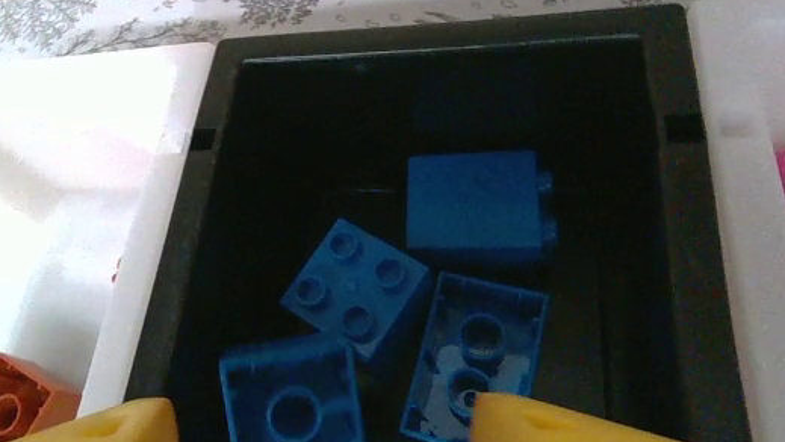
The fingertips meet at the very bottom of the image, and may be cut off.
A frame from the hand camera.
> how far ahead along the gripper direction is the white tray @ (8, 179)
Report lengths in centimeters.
15.0 cm.
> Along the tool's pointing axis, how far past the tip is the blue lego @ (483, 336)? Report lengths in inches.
2.6 in.
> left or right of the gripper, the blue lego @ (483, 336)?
Right.
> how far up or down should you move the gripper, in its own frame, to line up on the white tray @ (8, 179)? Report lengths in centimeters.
Down 2.1 cm.
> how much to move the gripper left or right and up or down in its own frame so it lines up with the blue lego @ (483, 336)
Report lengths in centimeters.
Right 4.6 cm and down 3.4 cm.
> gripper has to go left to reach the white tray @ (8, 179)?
Yes.
